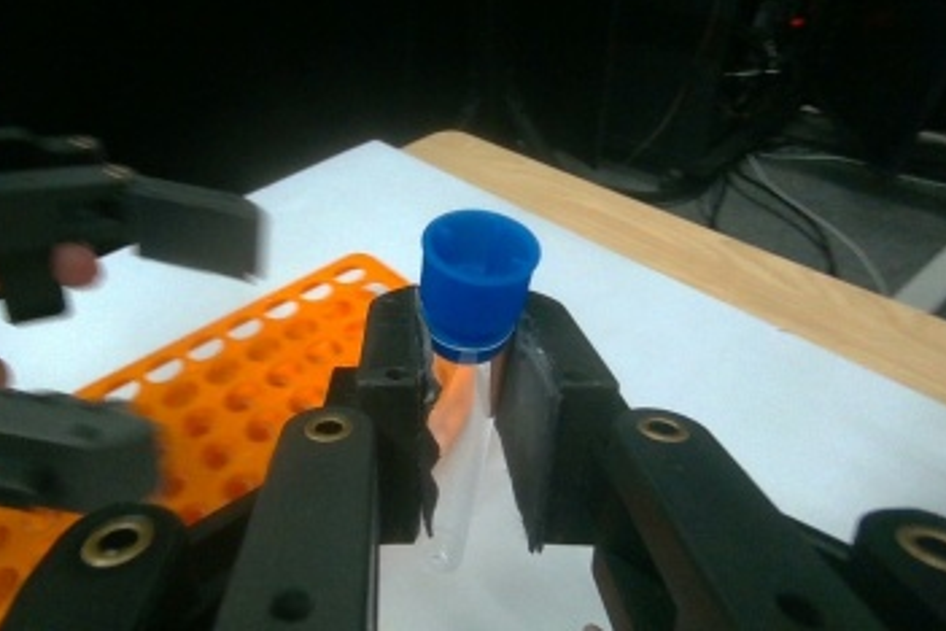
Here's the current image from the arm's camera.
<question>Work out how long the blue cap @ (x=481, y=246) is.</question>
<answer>approx. 2.0 centimetres</answer>
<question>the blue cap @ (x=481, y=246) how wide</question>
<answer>approx. 1.3 centimetres</answer>
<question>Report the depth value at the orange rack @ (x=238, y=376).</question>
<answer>approx. 28.4 centimetres</answer>
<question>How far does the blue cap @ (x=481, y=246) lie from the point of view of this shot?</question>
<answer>approx. 7.4 centimetres</answer>
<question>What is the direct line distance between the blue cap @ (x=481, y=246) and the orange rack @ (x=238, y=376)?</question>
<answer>approx. 23.2 centimetres</answer>
